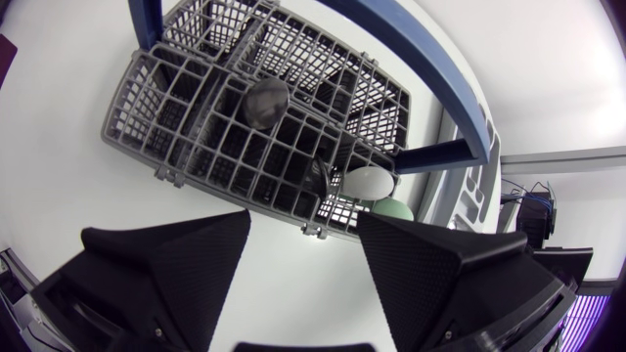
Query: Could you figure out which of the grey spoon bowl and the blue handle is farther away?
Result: grey spoon bowl
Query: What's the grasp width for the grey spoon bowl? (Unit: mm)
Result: 33
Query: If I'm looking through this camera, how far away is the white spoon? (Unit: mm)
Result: 137
